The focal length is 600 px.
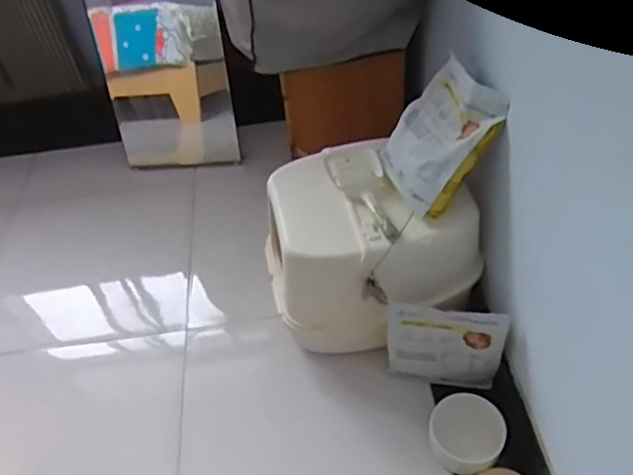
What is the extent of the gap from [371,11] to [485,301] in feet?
2.533

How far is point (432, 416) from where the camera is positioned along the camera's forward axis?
4.467 ft

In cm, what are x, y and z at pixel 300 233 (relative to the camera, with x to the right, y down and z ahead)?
(-3.6, -1.0, 135.4)

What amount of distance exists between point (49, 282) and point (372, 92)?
4.721 feet

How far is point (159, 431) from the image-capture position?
5.063 ft

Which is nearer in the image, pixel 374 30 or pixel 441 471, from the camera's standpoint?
pixel 441 471

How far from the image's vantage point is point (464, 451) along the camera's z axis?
4.292 feet

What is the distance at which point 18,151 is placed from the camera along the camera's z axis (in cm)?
211.2

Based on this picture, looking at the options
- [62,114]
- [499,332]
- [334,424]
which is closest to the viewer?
[499,332]

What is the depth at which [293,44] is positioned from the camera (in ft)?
5.203

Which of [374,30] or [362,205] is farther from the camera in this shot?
[374,30]

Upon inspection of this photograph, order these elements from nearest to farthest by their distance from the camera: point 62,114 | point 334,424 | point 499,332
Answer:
point 499,332 < point 334,424 < point 62,114

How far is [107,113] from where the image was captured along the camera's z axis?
2097 millimetres

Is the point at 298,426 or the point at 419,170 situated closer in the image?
the point at 419,170

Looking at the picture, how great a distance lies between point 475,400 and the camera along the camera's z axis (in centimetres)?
133.0

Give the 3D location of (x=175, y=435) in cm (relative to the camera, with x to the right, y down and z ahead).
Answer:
(-36.2, 50.9, 153.2)

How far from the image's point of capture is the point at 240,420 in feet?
4.829

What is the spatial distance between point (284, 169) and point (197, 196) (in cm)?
65.9

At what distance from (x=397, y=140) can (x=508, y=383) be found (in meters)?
0.608

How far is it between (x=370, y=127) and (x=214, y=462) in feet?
3.455

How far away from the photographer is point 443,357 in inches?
53.20

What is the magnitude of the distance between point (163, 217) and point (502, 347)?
4.690 ft

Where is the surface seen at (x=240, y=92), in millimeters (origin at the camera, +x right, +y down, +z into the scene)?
(-250, -472, 1947)
